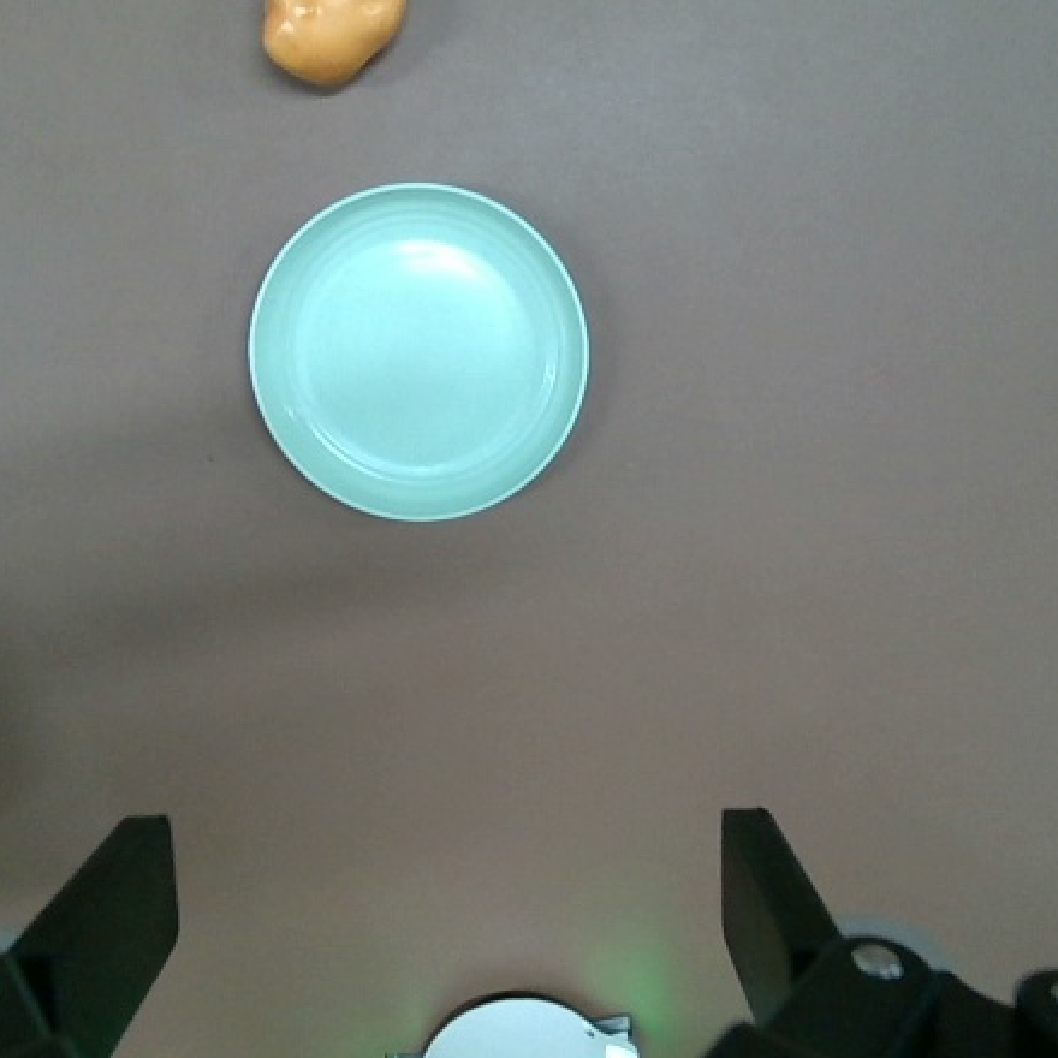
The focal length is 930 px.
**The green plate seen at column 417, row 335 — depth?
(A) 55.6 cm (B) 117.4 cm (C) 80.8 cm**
A

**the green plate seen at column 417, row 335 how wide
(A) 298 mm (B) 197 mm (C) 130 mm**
B

